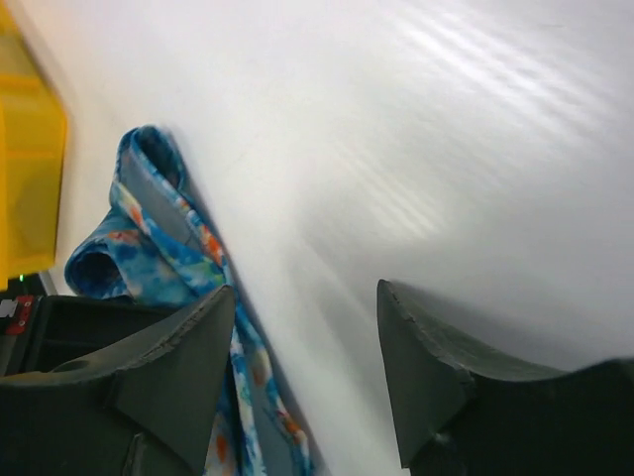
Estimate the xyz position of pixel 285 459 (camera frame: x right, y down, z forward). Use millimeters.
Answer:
(-16, 107, 190)

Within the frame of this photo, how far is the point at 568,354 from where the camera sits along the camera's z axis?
0.11 metres

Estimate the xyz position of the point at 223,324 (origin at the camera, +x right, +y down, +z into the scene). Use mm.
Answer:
(-32, 28, 130)

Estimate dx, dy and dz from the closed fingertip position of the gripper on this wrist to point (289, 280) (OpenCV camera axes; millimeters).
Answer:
(-9, 0, 40)

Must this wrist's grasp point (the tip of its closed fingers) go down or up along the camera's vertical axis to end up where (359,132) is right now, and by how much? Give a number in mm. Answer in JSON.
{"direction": "up", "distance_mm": 60}

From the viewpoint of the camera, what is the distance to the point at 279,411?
0.638 feet

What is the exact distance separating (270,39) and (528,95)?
0.11 meters

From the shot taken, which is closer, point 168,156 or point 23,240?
point 168,156

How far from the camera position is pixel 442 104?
0.13 metres

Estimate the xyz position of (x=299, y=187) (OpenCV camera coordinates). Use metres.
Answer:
(-0.009, -0.024, 0.175)

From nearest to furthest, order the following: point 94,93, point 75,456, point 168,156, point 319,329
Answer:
1. point 75,456
2. point 319,329
3. point 168,156
4. point 94,93

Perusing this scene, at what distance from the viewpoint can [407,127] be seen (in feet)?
0.44

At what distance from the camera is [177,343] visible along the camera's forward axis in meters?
0.09

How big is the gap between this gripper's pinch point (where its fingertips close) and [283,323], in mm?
54

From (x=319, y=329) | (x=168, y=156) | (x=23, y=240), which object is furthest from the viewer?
(x=23, y=240)

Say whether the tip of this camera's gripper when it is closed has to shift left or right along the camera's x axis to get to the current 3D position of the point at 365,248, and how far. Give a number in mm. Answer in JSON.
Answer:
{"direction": "right", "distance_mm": 23}

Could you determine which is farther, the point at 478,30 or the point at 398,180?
the point at 398,180

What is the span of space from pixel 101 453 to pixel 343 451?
0.14m

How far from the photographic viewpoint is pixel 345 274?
0.16 m

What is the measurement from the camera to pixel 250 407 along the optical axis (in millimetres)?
190

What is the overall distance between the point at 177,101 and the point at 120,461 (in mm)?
213

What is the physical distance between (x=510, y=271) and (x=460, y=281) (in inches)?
0.66

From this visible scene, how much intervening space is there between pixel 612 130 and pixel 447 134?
4.4cm

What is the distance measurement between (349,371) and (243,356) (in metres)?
0.06

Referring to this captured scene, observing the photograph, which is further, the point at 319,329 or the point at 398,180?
the point at 319,329

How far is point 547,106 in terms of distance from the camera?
0.347 ft

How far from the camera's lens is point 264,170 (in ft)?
0.62
